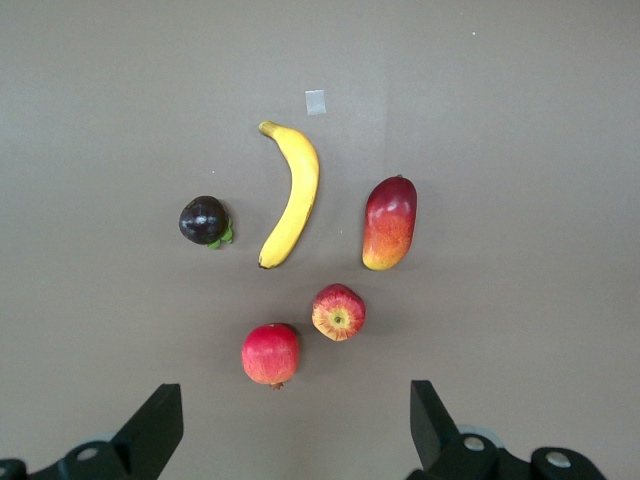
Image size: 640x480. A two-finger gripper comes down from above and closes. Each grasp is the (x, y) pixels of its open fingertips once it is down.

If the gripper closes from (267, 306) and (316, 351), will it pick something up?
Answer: No

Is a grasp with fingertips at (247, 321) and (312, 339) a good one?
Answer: No

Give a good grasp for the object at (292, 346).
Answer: [[240, 341], [303, 363]]

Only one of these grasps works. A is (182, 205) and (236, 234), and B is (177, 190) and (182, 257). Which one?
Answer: A

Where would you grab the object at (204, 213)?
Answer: [[195, 189], [219, 253]]

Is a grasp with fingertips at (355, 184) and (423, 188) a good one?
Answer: No

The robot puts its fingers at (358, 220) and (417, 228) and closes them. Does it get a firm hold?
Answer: Yes

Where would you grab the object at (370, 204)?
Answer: [[356, 220], [420, 224]]

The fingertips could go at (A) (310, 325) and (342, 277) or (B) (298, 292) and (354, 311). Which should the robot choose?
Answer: A

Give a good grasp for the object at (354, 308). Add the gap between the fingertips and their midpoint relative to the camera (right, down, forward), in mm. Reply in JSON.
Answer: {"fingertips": [[305, 310], [372, 308]], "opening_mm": 87, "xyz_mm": [21, 85, 510]}

